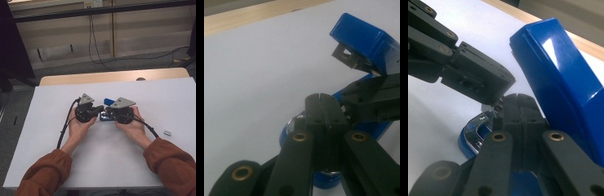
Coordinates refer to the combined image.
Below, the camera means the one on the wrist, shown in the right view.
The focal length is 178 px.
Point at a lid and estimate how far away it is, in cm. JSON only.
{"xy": [566, 82], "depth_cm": 6.7}
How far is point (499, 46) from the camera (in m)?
0.253
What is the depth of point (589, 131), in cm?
6.5
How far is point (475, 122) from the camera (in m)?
0.135
